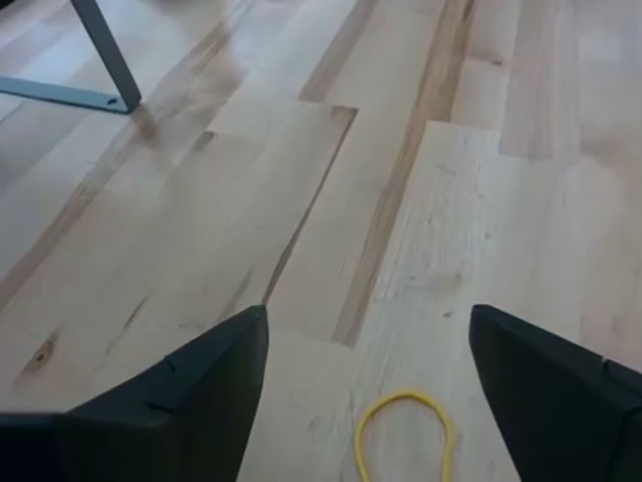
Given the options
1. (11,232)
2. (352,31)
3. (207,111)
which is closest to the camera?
(11,232)

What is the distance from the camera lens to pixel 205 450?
0.07 meters

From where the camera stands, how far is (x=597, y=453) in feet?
0.21

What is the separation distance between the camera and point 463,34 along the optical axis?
1.054 feet

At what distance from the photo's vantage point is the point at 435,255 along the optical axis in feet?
0.67

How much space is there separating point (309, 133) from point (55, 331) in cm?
16.8

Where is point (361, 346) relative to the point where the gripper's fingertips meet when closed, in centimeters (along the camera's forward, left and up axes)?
(6.9, -0.4, -2.3)

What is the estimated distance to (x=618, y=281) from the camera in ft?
0.61

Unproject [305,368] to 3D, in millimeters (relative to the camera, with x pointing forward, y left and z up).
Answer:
(174, 6, -52)

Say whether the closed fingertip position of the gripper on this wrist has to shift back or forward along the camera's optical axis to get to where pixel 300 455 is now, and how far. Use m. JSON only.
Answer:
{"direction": "forward", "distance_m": 0.046}

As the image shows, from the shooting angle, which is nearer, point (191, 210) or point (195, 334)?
point (195, 334)

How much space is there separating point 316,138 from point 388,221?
7.6cm

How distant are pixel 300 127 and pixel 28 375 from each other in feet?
0.61

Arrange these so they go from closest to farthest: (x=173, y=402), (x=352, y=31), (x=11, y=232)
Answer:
(x=173, y=402) < (x=11, y=232) < (x=352, y=31)

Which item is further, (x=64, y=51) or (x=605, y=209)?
(x=64, y=51)

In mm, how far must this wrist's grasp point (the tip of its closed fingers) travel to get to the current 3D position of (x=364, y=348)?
73

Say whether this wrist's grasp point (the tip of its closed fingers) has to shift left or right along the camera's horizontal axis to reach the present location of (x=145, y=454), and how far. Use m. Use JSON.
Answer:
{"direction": "left", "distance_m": 0.033}

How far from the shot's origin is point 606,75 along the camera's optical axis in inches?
10.94

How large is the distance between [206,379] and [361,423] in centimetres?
10.8

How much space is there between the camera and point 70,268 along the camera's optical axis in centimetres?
21.5

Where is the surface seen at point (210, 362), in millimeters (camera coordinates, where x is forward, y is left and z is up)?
(73, 18, -20)

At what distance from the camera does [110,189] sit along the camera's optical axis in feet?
0.81

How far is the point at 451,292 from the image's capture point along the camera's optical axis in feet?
0.62

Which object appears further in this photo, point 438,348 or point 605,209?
point 605,209

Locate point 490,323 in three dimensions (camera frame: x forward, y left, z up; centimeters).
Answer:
(9.5, -3.8, -1.8)

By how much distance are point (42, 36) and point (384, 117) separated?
0.998 feet

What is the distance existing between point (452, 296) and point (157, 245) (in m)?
0.14
